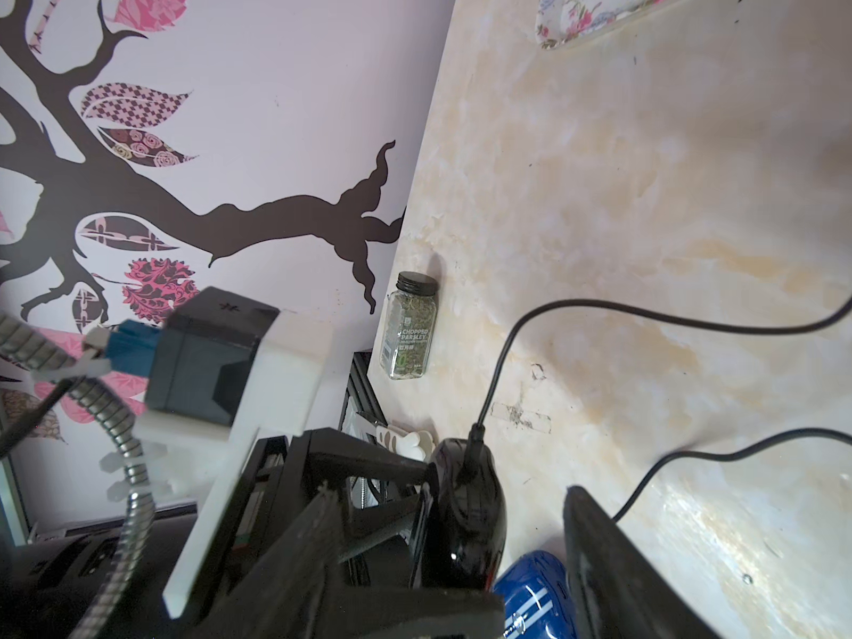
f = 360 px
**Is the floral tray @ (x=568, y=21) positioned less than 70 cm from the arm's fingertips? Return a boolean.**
True

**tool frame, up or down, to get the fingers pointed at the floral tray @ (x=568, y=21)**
Up

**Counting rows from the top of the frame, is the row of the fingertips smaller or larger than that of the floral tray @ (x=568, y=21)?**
Larger

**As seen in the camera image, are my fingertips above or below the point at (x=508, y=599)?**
Above

